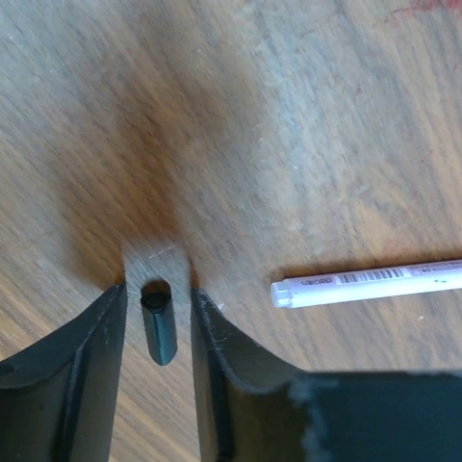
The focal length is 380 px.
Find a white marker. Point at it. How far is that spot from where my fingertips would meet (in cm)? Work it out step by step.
Where the fingertips would meet: pixel (156, 296), depth ≈ 14.8 cm
White marker: pixel (296, 293), depth ≈ 14.0 cm
Ahead = object depth − fingertip depth = 14.0 − 14.8 = -0.8 cm
Right of the fingertips ≈ 5.3 cm
Down from the fingertips ≈ -0.2 cm
Straight-line distance = √(ahead² + right² + down²) = √((-0.8)² + 5.3² + (-0.2)²) = 5.4 cm
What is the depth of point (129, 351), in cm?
16.5
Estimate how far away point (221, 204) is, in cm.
13.1
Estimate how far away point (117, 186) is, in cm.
12.5
